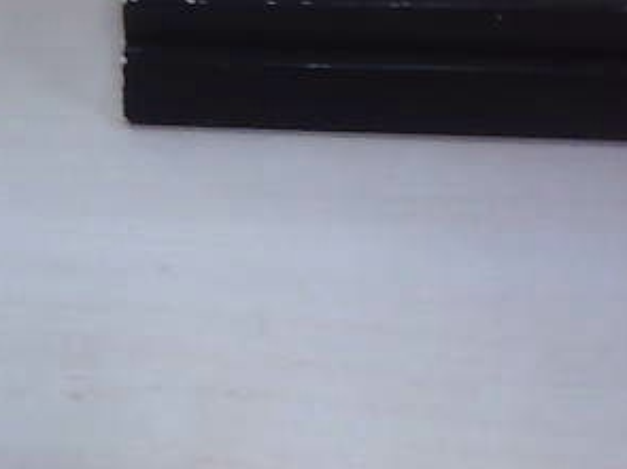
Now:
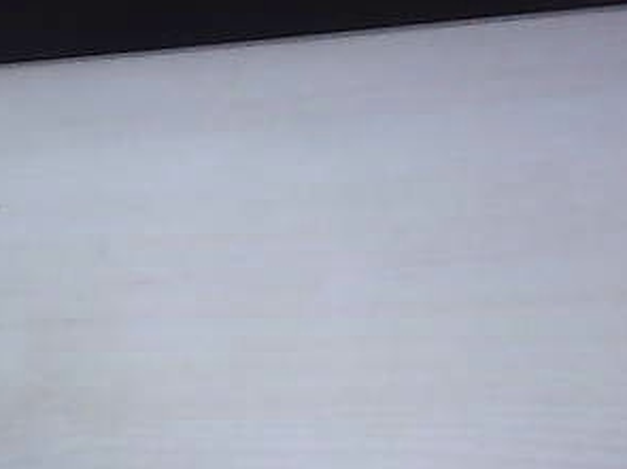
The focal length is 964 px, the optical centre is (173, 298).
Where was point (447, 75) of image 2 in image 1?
[601, 195]
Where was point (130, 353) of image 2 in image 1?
[286, 432]
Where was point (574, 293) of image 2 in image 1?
out of view
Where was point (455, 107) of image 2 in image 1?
[609, 229]
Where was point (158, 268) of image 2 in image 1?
[314, 351]
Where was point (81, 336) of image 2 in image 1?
[239, 408]
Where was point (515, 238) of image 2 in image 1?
out of view
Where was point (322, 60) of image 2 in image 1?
[478, 163]
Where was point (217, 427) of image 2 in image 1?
out of view
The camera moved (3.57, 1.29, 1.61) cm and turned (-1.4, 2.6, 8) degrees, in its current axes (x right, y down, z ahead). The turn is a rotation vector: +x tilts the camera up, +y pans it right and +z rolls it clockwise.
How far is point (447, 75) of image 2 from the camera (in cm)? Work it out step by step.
Match in image 1: (601, 195)
Lens distortion: small
Corrected for the turn = (601, 195) rotated by (1.4, -2.6, -8) degrees = (532, 119)
Disparity in x = 532 - 447 = 85 px
Pixels from centre = 532 - 173 = 359 px
Depth = (focal length · move right - pixels from centre · move ahead) / disparity = (964 · 3.57 - 359 · 1.61) / 85 = (3441.48 - 577.99) / 85 = 2863.49 / 85 = 33.7 cm
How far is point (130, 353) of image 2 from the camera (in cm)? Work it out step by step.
Match in image 1: (286, 432)
Lens distortion: small
Corrected for the turn = (286, 432) rotated by (1.4, -2.6, -8) degrees = (257, 394)
Disparity in x = 257 - 130 = 127 px
Pixels from centre = 257 - 173 = 84 px
Depth = (focal length · move right - pixels from centre · move ahead) / disparity = (964 · 3.57 - 84 · 1.61) / 127 = (3441.48 - 135.24) / 127 = 3306.24 / 127 = 26.0 cm
